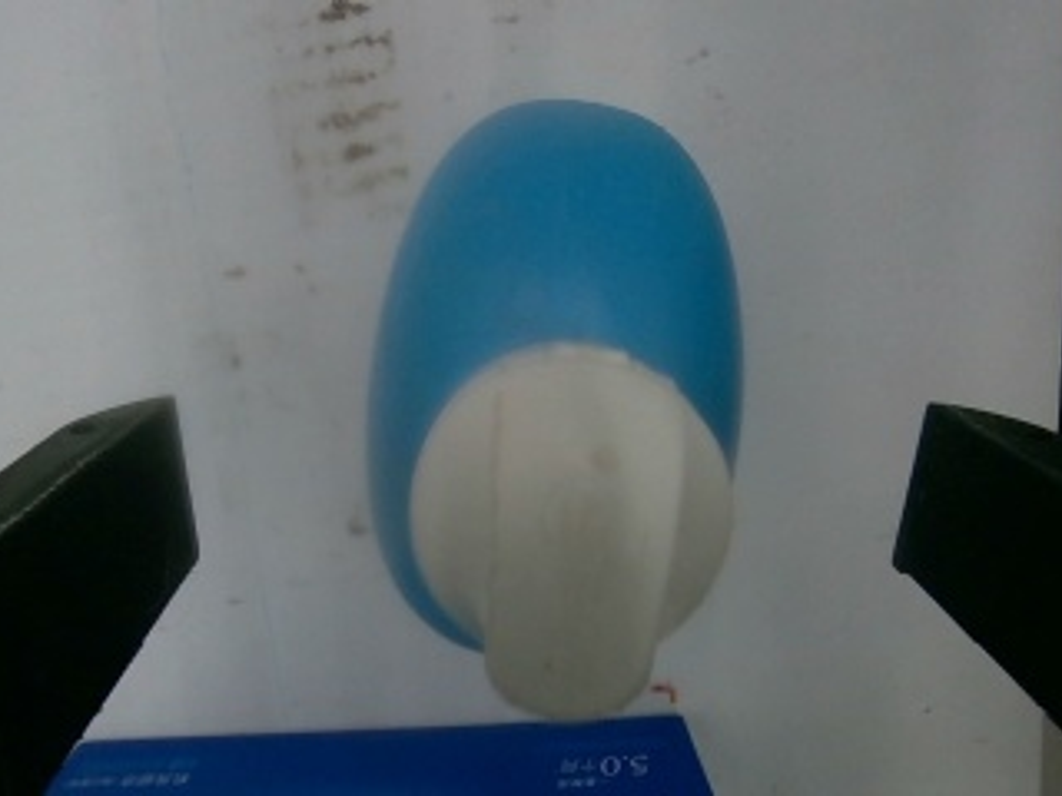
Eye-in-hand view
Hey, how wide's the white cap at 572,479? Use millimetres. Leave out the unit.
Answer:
31
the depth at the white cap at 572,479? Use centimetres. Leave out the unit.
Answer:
6.6
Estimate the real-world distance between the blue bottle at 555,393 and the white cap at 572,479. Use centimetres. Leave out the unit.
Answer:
0.9
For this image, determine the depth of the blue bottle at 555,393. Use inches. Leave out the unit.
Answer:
2.8
